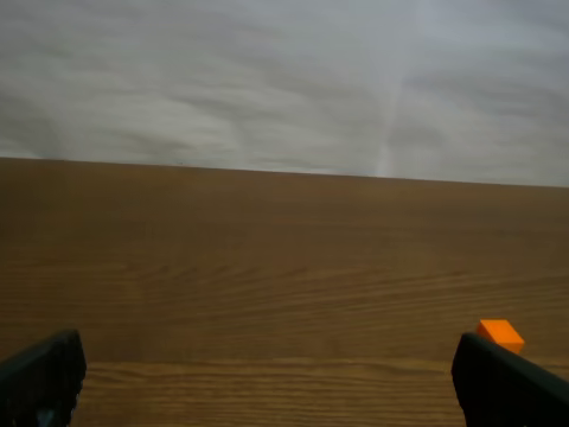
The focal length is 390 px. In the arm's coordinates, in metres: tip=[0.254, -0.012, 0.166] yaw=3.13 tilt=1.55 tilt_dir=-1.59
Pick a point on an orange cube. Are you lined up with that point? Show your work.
Orange cube: pixel (494, 330)
Spot straight below the gripper: below the image
Offset right in the image ≈ 0.202 m
Offset up in the image ≈ 0.186 m
Image right, in the arm's axes = (cos(yaw), sin(yaw)) = (cos(3.13), sin(3.13)) = (-1.000, 0.012)
Image up, in the arm's axes = (-sin(yaw), cos(yaw)) = (-0.012, -1.000)
Move = offset right · image right + offset up · image up = 0.202 · (-1.000, 0.012) + 0.186 · (-0.012, -1.000) = (-0.204, -0.184) m
Goal = tip + move = (0.254, -0.012) + (-0.204, -0.184) = (0.050, -0.196) m
Distance to move = √((-0.204)² + (-0.184)²) = 0.275 m
Lined up (within 0.02 m)? 0.275 ≥ 0.02, so no
